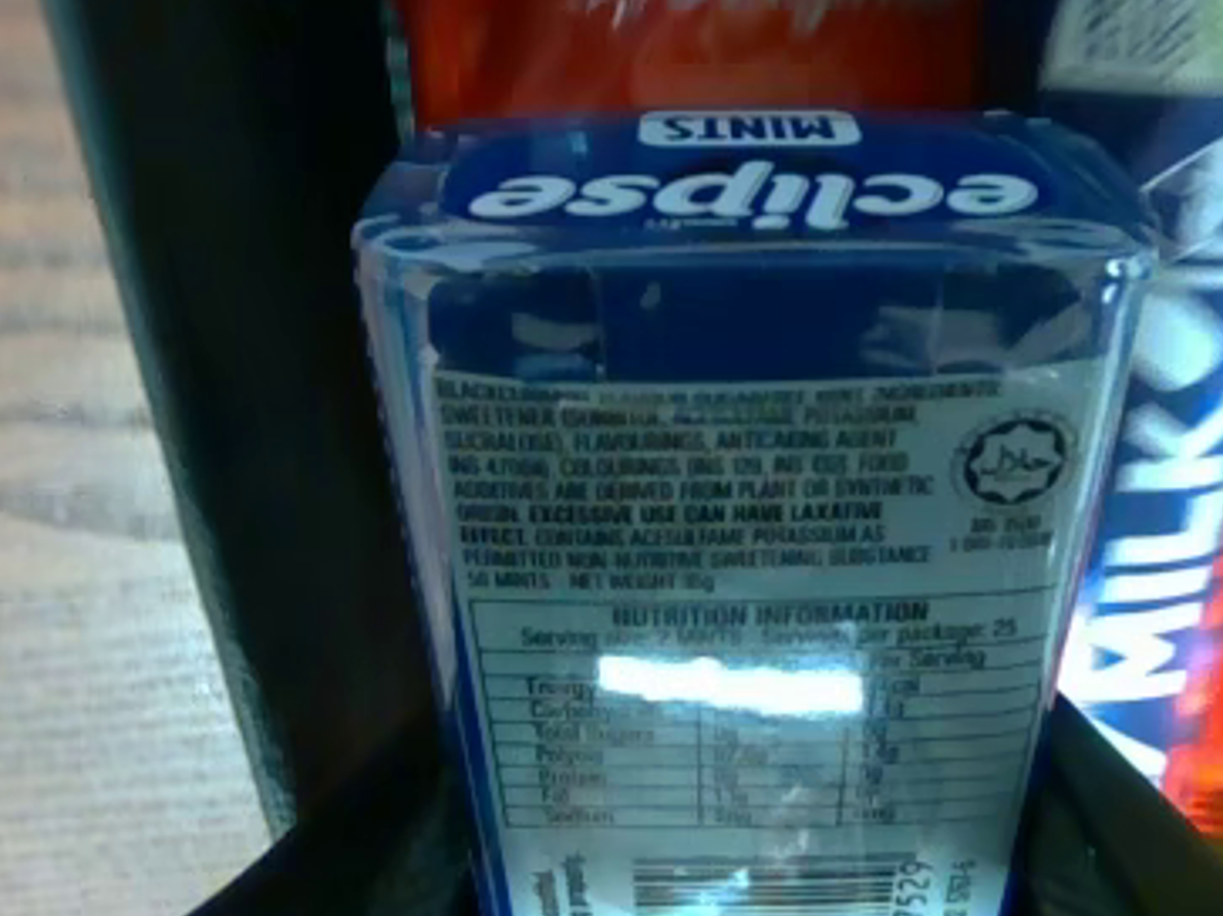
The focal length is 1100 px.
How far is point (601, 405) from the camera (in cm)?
6.0
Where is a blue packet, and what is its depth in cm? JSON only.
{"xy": [753, 324], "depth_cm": 5.9}
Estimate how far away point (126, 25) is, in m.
0.078
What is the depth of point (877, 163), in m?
0.067
